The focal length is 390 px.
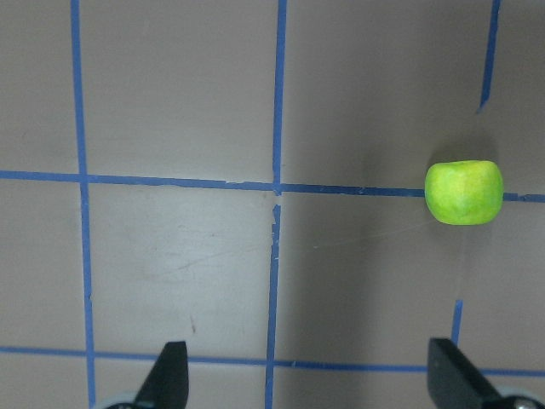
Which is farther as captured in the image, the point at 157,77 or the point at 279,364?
the point at 279,364

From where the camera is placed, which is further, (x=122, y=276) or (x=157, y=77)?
(x=122, y=276)

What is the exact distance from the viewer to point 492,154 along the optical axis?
47.6cm

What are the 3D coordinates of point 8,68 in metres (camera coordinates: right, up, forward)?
(-0.316, 0.163, 0.466)

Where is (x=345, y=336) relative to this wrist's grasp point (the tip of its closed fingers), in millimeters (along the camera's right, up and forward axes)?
(80, -113, 356)

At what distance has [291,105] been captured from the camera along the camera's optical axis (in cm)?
46.9

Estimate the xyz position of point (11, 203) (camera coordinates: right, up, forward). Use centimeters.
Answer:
(-33.0, 0.4, 49.3)

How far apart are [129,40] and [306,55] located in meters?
0.208

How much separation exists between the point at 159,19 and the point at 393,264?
0.407 meters

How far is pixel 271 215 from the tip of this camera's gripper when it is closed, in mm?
334

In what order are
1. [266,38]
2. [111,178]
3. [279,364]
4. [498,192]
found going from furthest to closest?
[279,364], [111,178], [266,38], [498,192]

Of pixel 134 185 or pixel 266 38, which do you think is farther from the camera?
pixel 134 185

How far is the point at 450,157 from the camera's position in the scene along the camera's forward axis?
47.7 centimetres

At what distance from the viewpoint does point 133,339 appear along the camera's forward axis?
521 millimetres

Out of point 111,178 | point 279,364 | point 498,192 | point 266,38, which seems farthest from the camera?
point 279,364

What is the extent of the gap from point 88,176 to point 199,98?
16.9 cm

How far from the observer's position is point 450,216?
431mm

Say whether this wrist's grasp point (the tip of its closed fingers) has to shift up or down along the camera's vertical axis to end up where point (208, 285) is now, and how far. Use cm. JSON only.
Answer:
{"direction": "down", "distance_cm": 4.4}

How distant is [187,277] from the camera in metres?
0.506

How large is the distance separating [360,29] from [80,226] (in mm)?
414

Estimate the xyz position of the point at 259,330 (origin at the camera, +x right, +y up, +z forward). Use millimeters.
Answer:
(-20, -162, 517)

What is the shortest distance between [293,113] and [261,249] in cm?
17.1

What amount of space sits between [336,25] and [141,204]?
1.037ft

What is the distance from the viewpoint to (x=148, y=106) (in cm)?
47.1

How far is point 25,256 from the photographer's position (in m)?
0.504

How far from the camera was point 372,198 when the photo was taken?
486 mm

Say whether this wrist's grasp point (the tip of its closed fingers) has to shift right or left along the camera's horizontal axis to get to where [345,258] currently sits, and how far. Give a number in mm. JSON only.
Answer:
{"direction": "right", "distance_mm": 77}
